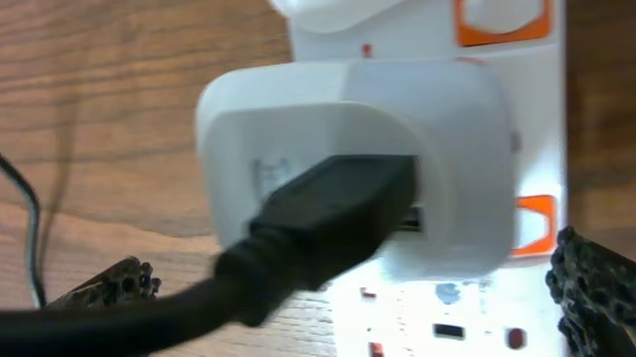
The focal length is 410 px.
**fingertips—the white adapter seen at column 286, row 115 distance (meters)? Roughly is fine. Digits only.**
0.04

